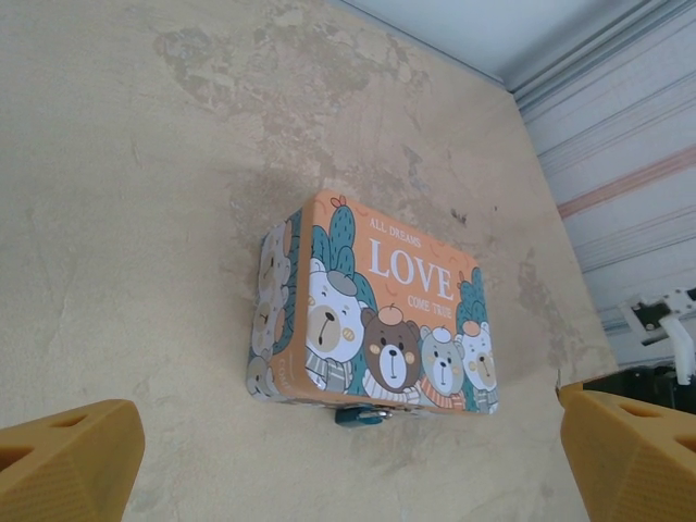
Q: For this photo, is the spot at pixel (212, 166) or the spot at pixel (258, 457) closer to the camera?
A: The closer one is the spot at pixel (258, 457).
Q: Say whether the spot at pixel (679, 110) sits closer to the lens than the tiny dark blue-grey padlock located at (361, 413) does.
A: No.
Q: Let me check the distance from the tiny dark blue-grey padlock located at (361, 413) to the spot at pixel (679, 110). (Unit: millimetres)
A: It's about 722 millimetres.
